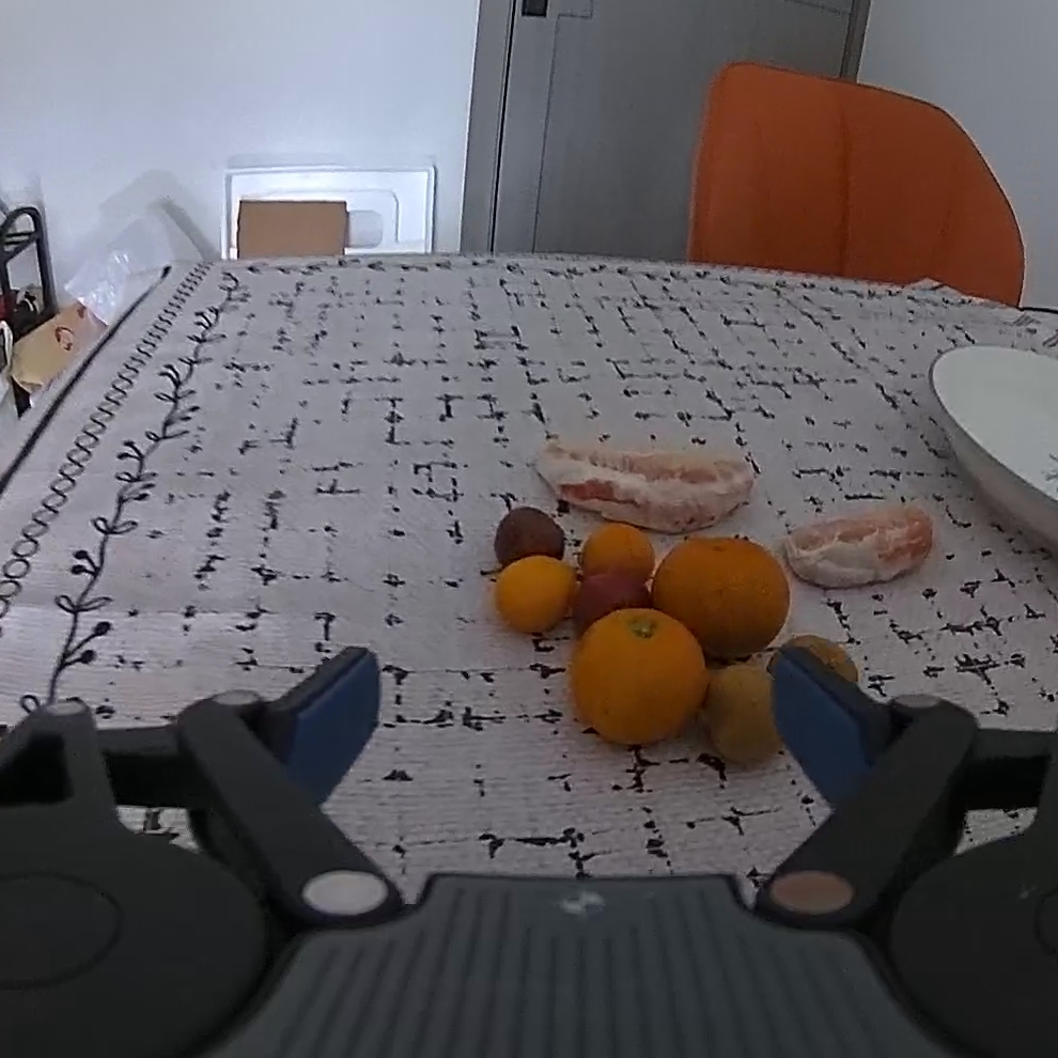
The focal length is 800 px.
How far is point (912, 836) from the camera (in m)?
0.066
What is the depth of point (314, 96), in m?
1.463
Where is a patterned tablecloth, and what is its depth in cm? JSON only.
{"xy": [375, 444], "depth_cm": 31.7}
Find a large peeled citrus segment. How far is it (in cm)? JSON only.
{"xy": [648, 486], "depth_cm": 28.9}
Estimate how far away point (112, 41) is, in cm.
127.7
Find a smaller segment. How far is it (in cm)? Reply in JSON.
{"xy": [858, 545], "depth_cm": 27.5}
